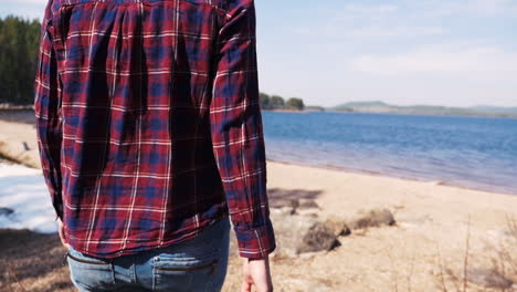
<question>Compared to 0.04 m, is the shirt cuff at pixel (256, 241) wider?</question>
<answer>yes</answer>
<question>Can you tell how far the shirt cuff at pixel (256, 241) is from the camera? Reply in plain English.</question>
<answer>Relative to the camera, the shirt cuff at pixel (256, 241) sits at a depth of 56.7 in.</answer>
